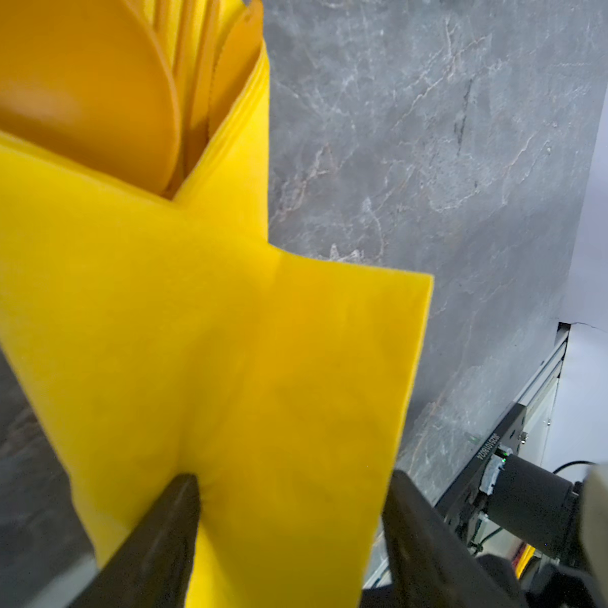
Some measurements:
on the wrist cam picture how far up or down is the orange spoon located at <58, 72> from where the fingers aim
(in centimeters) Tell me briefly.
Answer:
9.4cm up in the tool frame.
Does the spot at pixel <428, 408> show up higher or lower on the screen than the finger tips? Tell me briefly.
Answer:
In the picture, the spot at pixel <428, 408> appears higher than the finger tips.
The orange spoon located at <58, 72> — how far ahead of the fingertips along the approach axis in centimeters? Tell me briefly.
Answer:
Roughly 1.4cm.
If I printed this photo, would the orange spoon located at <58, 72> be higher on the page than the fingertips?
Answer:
Yes.
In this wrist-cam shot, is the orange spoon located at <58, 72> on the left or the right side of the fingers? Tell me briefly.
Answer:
Left!
